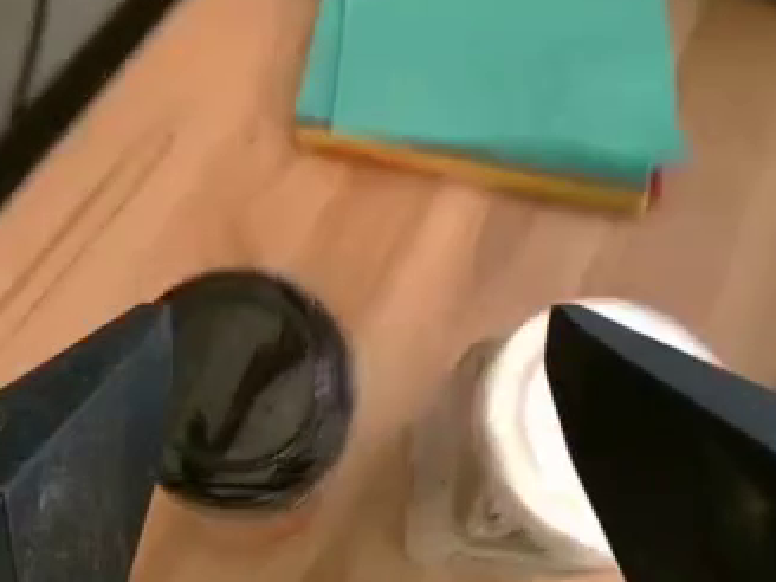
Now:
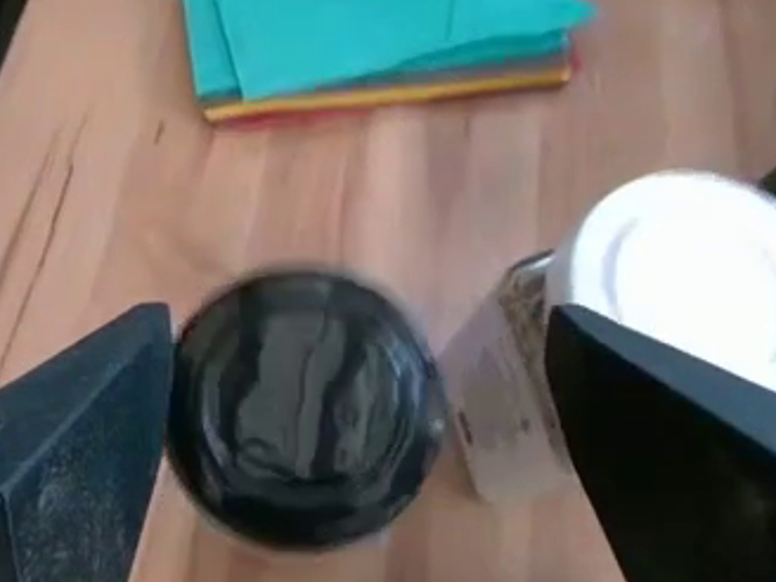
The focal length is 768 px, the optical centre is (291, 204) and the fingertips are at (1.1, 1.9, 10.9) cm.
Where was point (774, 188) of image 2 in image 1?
out of view
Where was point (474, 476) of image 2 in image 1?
[406, 526]
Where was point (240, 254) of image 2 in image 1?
[281, 263]
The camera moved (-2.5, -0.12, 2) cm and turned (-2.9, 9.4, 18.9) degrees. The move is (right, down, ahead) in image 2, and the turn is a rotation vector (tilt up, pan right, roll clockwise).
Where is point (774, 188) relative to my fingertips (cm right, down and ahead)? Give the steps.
Match in image 1: out of view, so can't triangulate
Depth by eye: about 23.9 cm
Right of the camera: about 15.2 cm
Down from the camera: about -0.5 cm
Offset = (right, down, depth) - fingertips = (15.2, -0.5, 23.9) - (1.1, 1.9, 10.9) = (14.1, -2.4, 13.0) cm
Would closing now pinch that exact spot? no
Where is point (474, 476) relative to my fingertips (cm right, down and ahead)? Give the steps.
Match in image 1: (406, 526)
Lens distortion: small
Corrected for the turn = (406, 526) rotated by (2.9, -9.4, -18.9) degrees = (368, 444)
Disparity in x = 368 - 474 = -106 px
Pixels from centre = 368 - 291 = 77 px
Depth = (focal length * move right - pixels from centre * move ahead) / disparity = (768 * (-2.5) - 77 * 2) / (-106) = (-1920 - 154) / (-106) = -2074 / (-106) = 19.6 cm
Right of the camera = (x - centre x) * depth / focal length = (474 - 291) * 19.6 / 768 = 4.7 cm
Down from the camera = (y - centre y) * depth / focal length = (476 - 204) * 19.6 / 768 = 6.9 cm
Offset = (right, down, depth) - fingertips = (4.7, 6.9, 19.6) - (1.1, 1.9, 10.9) = (3.6, 5.0, 8.7) cm
Would closing now pinch that exact spot? no
